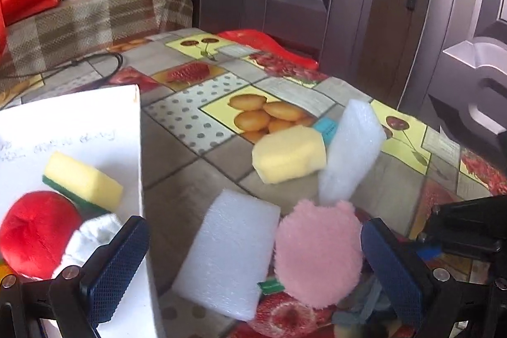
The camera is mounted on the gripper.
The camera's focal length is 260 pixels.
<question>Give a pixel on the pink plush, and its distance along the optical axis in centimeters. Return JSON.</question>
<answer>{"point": [318, 248], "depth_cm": 14}</answer>
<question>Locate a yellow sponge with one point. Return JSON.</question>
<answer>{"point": [289, 153]}</answer>
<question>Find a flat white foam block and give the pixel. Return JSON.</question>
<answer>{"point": [225, 257]}</answer>
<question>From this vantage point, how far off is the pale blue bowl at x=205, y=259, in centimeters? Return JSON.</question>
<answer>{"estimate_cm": null}</answer>
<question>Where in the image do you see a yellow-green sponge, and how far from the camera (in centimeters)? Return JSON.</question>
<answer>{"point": [82, 180], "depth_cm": 15}</answer>
